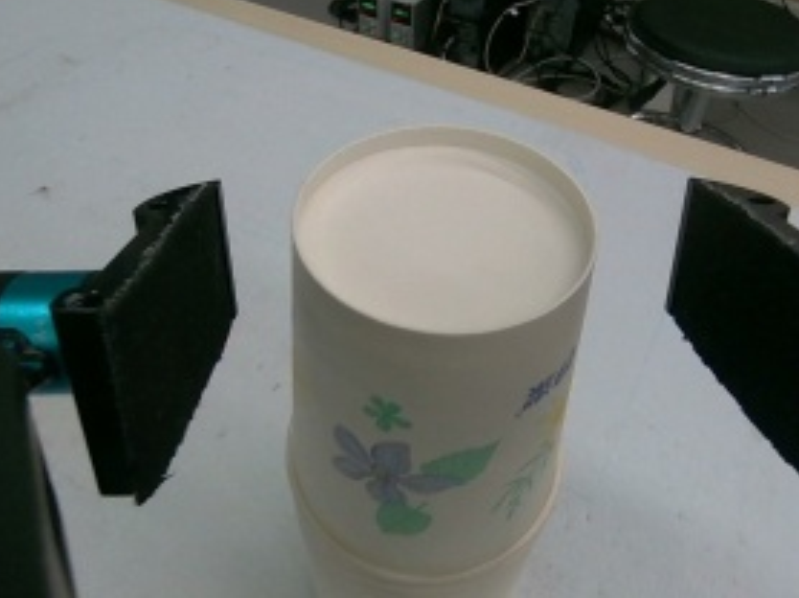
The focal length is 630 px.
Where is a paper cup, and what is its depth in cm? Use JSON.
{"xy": [446, 237], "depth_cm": 11.6}
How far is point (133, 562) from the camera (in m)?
0.241
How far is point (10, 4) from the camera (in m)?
0.594
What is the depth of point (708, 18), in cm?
108.5
